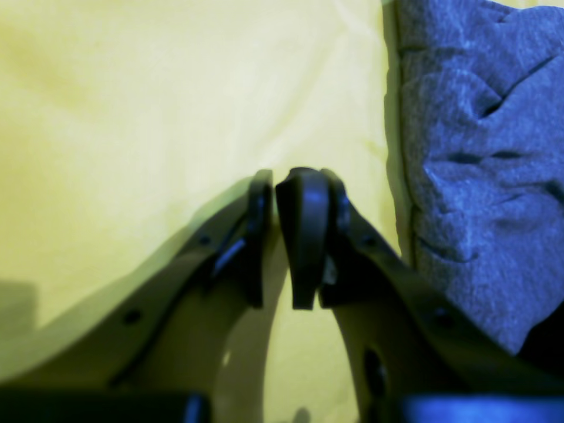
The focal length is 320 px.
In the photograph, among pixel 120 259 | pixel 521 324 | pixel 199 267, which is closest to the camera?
pixel 199 267

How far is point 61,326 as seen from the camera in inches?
3.91

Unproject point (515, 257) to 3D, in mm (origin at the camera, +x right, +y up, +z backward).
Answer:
(146, -28, -192)

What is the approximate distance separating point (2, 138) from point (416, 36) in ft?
0.543

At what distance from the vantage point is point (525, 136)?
7.39 inches

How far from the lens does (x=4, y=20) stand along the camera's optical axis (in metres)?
0.089

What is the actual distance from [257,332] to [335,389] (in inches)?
2.09

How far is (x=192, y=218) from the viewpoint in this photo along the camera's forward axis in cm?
11.5

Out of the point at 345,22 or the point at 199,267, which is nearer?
the point at 199,267

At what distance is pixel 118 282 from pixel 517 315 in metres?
0.200

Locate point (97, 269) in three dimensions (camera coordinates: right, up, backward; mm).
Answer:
(-58, -18, -103)

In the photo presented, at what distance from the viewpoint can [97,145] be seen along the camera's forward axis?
0.101 m

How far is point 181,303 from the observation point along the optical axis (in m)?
0.069

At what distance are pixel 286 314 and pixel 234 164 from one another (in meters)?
0.065

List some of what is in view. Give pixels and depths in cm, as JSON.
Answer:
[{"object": "T-shirt", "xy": [502, 175], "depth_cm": 18.1}]

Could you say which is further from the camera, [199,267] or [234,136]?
[234,136]

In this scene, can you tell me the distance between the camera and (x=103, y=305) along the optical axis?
0.104m

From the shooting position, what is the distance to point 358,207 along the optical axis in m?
0.152
